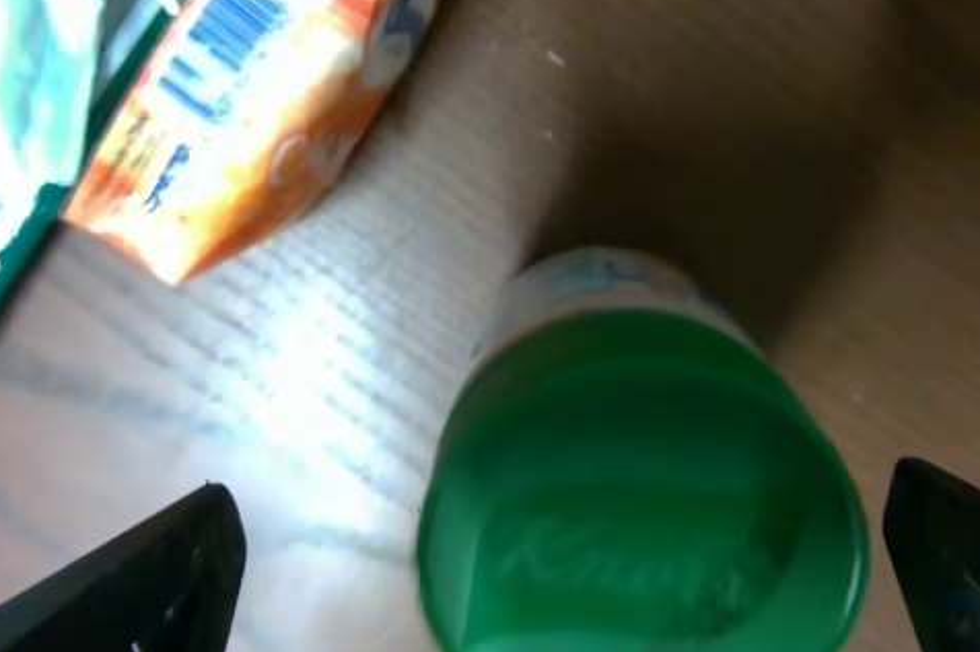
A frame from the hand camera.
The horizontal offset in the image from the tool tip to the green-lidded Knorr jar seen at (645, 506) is 0.014 m right.
